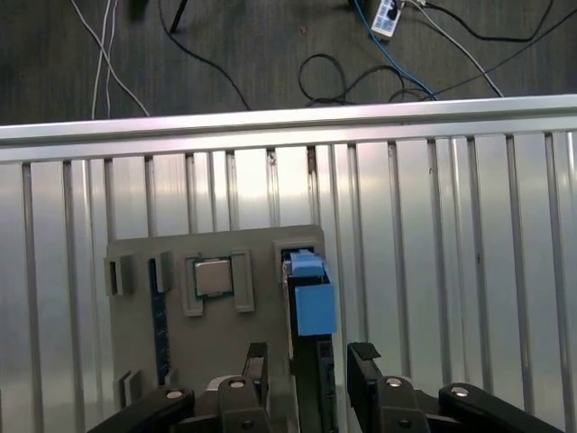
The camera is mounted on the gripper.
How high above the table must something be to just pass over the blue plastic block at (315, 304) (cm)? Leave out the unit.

16.0

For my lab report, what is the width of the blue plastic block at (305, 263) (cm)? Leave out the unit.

1.7

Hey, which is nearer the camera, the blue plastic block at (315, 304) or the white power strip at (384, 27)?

blue plastic block

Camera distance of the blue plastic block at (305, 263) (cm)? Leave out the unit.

19.1

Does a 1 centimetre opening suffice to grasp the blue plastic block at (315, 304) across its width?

no

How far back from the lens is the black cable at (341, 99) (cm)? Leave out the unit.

119.6

